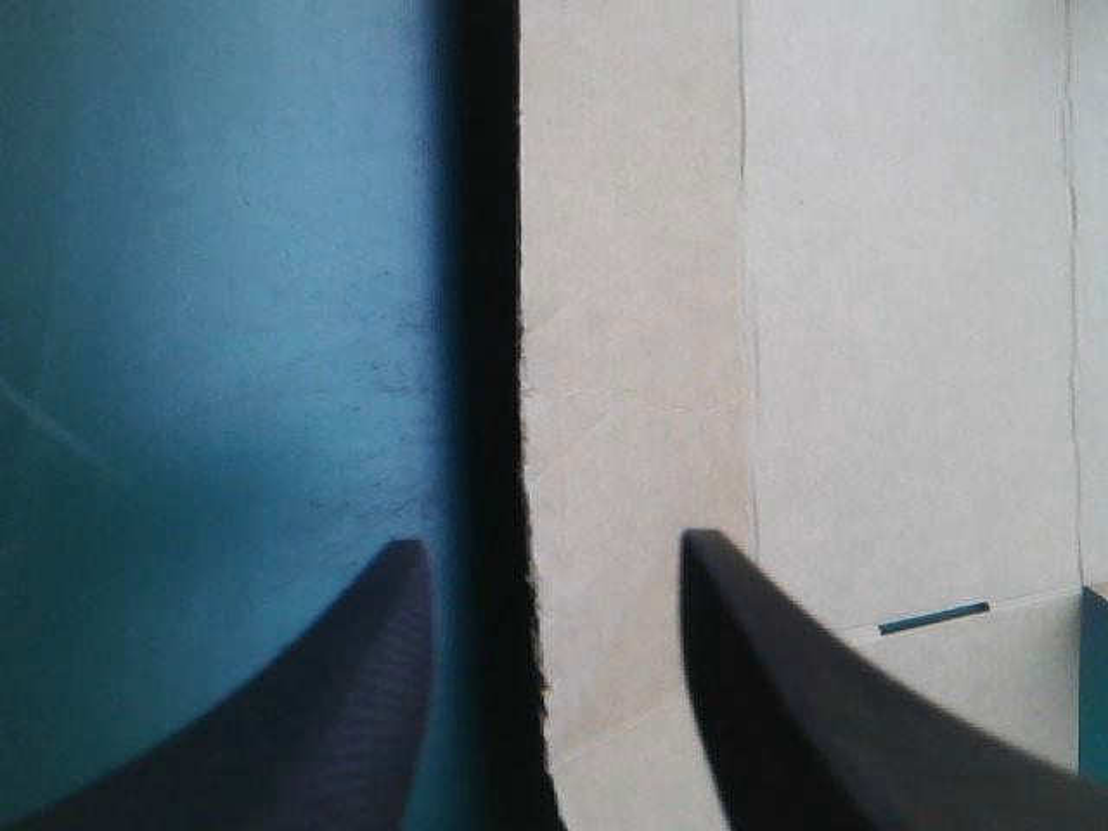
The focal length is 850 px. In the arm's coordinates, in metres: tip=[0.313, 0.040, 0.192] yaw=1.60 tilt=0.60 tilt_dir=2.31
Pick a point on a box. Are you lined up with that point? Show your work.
Box: pixel (866, 347)
Where the gripper would land if lowered vertically: (350, 505)
Offset right in the image ≈ 0.186 m
Offset up in the image ≈ 0.040 m
Image right, in the arm's axes = (cos(yaw), sin(yaw)) = (cos(1.60), sin(1.60)) = (-0.029, 1.000)
Image up, in the arm's axes = (-sin(yaw), cos(yaw)) = (-1.000, -0.029)
Move = offset right × image right + offset up × image up = 0.186 × (-0.029, 1.000) + 0.040 × (-1.000, -0.029) = (-0.045, 0.185) m
New position = tip + move = (0.313, 0.040) + (-0.045, 0.185) = (0.268, 0.225) m
Length of the move = √((-0.045)² + 0.185²) = 0.190 m
Lined up (within 0.02 m)? 0.190 ≥ 0.02, so no
